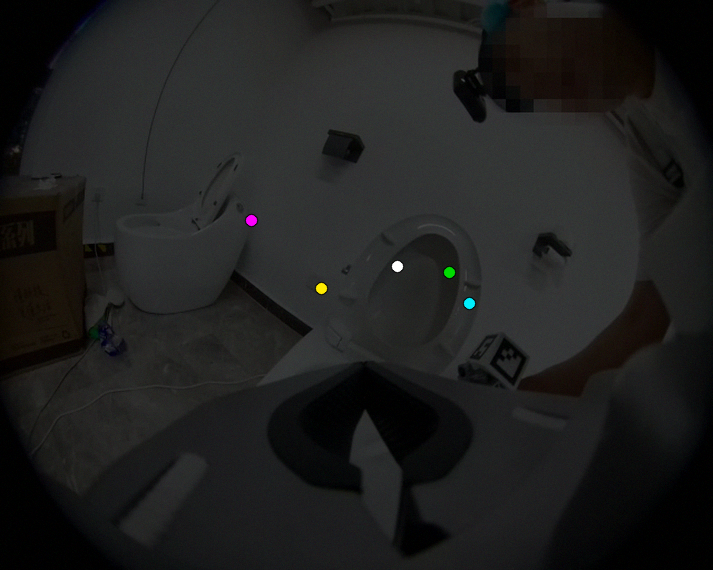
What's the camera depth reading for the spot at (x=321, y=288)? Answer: 89.3 cm.
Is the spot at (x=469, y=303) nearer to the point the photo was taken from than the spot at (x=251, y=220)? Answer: Yep.
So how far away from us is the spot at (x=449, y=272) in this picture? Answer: 42.9 cm.
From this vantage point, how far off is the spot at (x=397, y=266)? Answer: 46.2 cm.
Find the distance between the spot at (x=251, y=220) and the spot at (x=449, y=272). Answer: 117.7 cm.
